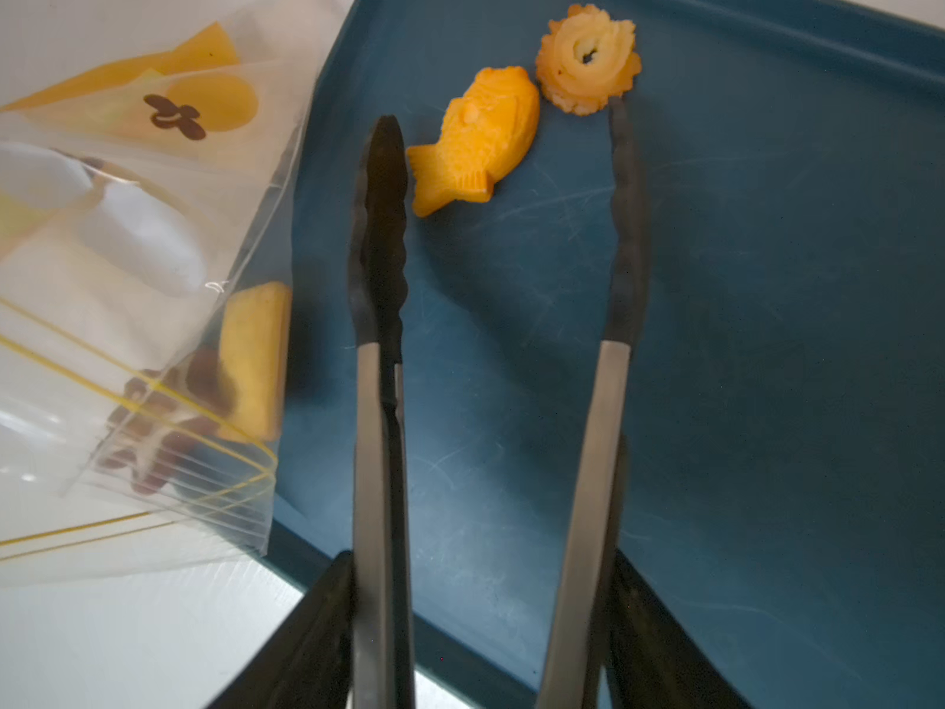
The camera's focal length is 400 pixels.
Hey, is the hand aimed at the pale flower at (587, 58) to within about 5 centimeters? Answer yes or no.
No

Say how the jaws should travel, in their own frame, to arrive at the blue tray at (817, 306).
12.4 centimeters right / 3.6 centimeters up / 7.3 centimeters forward

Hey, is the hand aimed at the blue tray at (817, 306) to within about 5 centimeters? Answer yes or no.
No

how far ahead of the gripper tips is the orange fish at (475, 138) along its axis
10.6 centimeters

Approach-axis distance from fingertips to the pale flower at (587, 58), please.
12.7 centimeters

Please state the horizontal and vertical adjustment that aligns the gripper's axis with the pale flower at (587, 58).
4.5 centimeters right / 11.3 centimeters up

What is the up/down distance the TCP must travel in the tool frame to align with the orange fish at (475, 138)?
8.7 centimeters up

